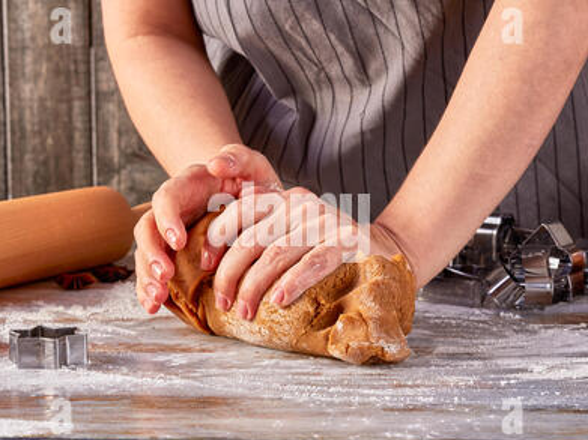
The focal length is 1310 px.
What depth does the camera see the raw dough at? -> 119.0 cm
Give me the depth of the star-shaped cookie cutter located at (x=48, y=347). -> 115.3 cm
